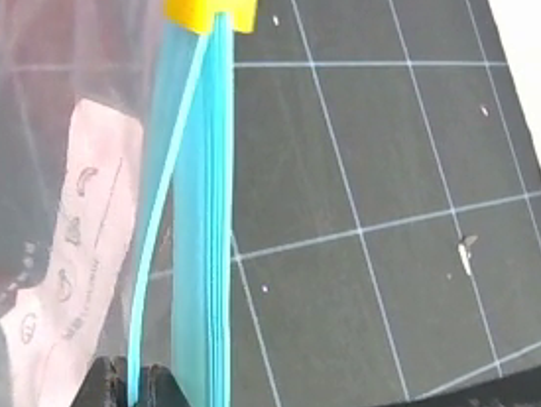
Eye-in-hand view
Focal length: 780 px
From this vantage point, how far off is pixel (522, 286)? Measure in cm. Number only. 59.8
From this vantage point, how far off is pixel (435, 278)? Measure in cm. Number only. 52.6
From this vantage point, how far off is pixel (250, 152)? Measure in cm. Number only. 44.1
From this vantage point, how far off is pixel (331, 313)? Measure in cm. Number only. 44.8
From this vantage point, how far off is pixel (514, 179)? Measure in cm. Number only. 63.3
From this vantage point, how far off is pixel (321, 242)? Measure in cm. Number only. 46.0
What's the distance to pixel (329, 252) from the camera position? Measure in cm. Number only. 46.2
